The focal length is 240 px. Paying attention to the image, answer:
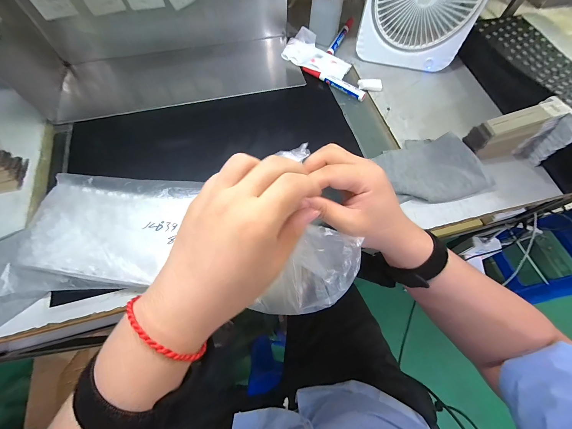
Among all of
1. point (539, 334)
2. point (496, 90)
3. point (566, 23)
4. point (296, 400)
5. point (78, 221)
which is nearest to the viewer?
point (539, 334)

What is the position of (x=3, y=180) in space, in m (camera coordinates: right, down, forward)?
(-0.452, -0.055, 0.384)

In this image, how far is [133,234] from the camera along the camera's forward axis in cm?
32.0

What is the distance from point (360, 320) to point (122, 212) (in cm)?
51.0

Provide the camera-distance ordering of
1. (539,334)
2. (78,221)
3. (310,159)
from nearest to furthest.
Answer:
(310,159), (539,334), (78,221)

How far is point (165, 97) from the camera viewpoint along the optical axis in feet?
2.036

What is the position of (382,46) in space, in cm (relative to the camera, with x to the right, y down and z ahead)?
(19.4, -33.9, 48.5)

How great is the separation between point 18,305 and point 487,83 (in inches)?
33.69

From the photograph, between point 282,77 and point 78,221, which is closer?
point 78,221

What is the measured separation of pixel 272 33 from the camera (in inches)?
21.96

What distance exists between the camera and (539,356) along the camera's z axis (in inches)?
9.75

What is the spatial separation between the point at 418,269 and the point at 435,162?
23.2cm

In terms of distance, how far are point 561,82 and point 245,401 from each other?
2.642 feet

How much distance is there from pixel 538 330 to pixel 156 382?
377 millimetres

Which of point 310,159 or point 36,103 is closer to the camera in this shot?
point 310,159

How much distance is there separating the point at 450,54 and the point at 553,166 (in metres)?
0.274

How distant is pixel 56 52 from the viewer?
19.10 inches

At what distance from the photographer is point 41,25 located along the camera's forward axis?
0.455m

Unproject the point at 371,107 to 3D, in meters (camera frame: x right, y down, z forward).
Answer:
(0.167, -0.209, 0.468)

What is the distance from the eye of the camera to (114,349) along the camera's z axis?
16.5 cm

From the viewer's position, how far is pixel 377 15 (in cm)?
44.9

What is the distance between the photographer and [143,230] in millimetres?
321
